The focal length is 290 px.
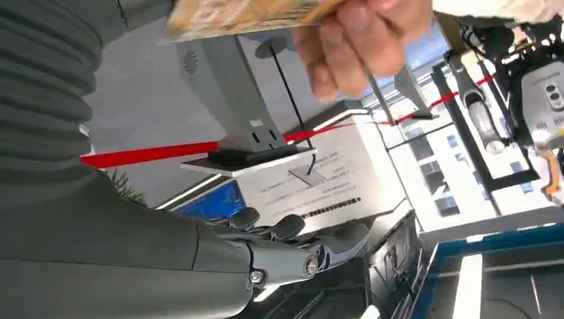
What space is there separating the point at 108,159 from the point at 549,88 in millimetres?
1932

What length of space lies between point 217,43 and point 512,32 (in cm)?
146.4

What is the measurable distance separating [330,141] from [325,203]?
3.920ft

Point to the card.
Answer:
(247, 14)

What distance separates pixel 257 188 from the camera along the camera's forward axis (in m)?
5.986

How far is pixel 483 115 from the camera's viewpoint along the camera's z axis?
153.0 cm

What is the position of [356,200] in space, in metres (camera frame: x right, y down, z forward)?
(1.364, 0.714, 5.285)

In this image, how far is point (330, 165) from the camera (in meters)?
5.380

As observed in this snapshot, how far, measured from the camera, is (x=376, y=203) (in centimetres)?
516.9

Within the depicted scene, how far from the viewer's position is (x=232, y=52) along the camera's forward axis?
116.4cm

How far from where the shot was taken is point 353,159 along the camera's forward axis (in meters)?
5.227

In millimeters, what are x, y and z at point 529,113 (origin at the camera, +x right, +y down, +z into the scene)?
(1232, -241, 1422)

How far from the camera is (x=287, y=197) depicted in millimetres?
5756

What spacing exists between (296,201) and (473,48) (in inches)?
173.48

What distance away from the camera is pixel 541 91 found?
139.3 centimetres
